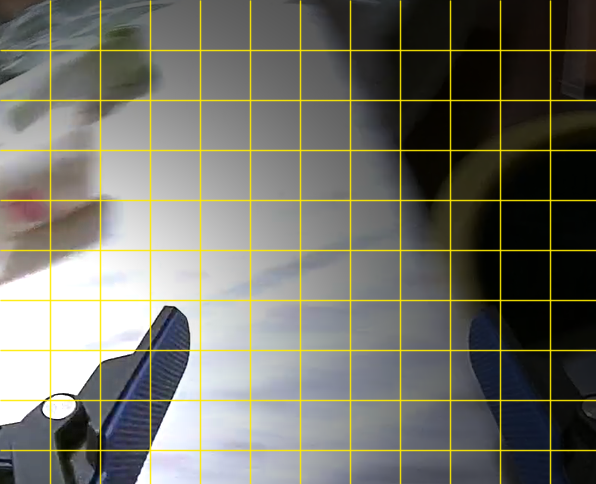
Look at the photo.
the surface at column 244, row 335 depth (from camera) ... 0.182 m
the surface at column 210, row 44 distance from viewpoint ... 0.388 m
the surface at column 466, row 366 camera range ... 0.148 m
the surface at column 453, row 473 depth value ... 0.125 m
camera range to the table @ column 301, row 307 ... 0.183 m
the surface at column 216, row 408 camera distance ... 0.163 m
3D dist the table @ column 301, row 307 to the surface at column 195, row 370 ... 0.049 m
